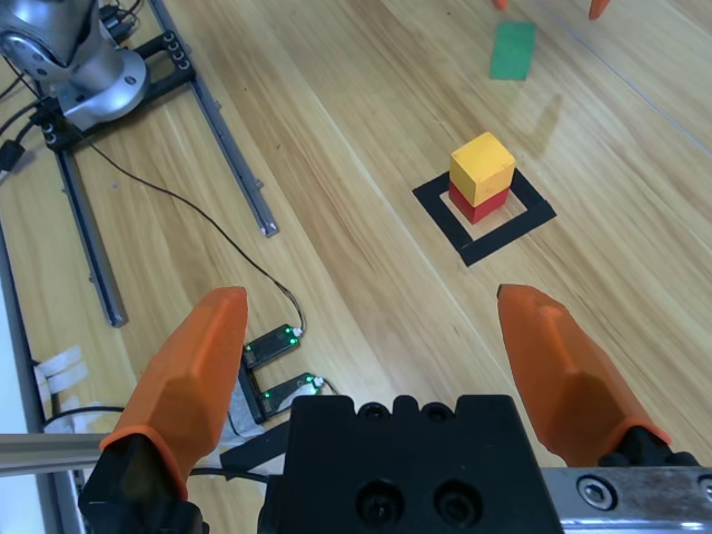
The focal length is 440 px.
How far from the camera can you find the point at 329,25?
0.56m

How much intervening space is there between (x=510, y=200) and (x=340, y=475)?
413 mm

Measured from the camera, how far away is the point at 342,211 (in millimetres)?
464

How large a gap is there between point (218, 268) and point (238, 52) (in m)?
0.30

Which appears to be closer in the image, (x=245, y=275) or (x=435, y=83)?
(x=245, y=275)

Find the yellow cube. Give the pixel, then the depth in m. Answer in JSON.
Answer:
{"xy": [482, 165], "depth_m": 0.365}

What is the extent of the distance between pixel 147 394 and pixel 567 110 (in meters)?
0.50

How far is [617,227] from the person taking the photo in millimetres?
408

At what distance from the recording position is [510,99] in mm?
476

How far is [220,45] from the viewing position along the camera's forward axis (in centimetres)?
58.0

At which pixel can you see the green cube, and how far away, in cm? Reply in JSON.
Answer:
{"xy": [513, 51], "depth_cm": 44.8}

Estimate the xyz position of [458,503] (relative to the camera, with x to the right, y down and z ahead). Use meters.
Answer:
(0.016, 0.036, 0.068)

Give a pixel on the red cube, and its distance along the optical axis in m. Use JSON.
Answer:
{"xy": [487, 208], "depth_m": 0.418}

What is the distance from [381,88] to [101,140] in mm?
364

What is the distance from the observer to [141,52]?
0.56 metres

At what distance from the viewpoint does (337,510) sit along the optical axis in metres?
0.06

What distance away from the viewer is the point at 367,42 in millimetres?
537

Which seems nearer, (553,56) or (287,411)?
(287,411)

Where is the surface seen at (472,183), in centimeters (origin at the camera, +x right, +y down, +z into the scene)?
(9.8, -7.9, 36.7)

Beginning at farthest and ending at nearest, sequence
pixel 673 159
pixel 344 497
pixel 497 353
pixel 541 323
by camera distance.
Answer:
1. pixel 673 159
2. pixel 497 353
3. pixel 541 323
4. pixel 344 497

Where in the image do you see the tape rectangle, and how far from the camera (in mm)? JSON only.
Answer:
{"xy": [484, 251], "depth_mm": 423}
